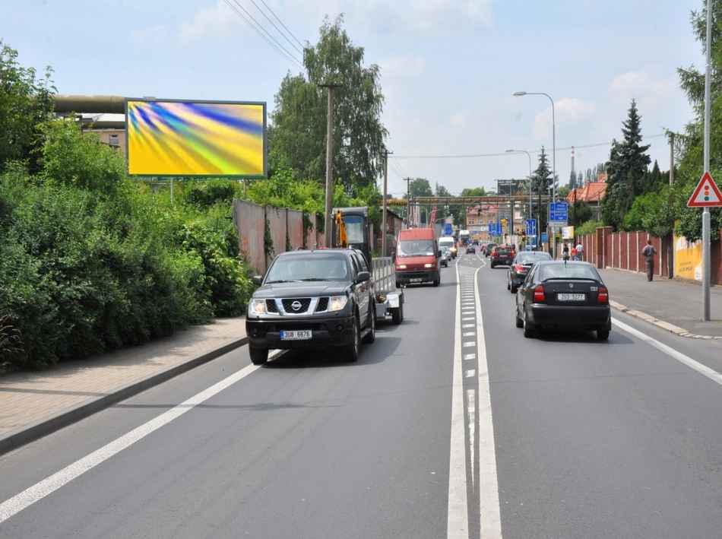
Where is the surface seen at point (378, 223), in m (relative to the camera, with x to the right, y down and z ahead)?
(1.62, -4.20, 78.12)

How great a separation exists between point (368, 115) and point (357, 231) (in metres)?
17.6

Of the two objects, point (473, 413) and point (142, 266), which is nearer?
point (473, 413)

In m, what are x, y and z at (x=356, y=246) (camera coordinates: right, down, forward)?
(-0.21, -1.15, 43.66)

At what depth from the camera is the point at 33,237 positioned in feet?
40.4

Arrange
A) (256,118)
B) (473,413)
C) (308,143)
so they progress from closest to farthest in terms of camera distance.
(473,413) < (256,118) < (308,143)

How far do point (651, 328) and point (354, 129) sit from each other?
44125 mm

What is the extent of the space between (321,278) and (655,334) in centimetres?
713

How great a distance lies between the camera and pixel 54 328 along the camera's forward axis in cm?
1132

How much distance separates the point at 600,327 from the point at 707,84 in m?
6.64

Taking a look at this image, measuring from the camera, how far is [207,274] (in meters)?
20.0

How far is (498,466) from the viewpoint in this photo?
636cm

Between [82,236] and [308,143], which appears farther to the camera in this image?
[308,143]

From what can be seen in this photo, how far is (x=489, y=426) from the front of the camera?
7.82 meters

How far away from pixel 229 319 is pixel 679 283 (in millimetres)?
21392

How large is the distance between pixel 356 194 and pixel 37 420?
5499cm

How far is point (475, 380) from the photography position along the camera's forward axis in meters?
10.6

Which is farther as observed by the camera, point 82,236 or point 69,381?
point 82,236

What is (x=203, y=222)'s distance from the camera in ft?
70.0

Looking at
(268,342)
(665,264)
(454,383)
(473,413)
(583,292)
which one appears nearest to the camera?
(473,413)

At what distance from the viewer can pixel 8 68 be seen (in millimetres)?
19625

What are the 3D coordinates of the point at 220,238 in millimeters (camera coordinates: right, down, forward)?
(-3401, -752, 20797)

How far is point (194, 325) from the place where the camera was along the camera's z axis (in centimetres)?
1772
